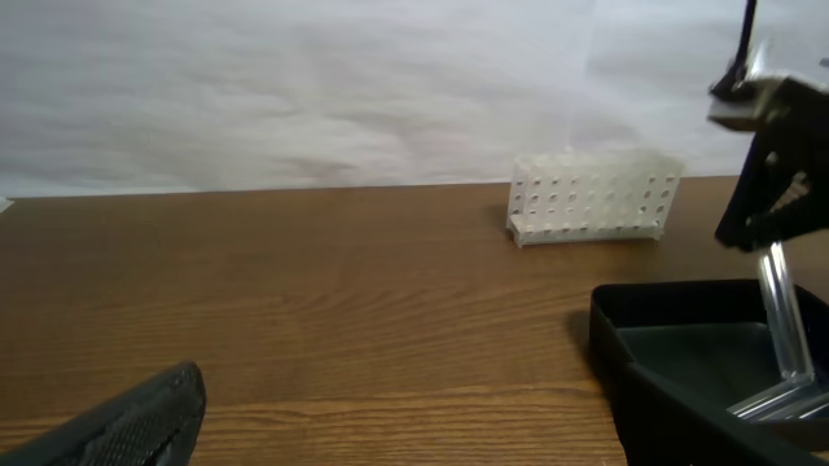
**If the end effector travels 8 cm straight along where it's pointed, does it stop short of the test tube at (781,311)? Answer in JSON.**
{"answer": true}

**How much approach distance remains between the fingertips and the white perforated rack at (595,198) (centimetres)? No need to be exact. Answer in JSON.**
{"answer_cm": 37}

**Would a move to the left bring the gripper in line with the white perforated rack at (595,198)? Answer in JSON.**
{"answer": false}

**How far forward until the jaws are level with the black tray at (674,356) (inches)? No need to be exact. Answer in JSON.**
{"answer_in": 7}

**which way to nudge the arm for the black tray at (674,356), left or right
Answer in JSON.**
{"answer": "right"}

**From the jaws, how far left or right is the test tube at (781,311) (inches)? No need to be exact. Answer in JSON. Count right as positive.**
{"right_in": 9}

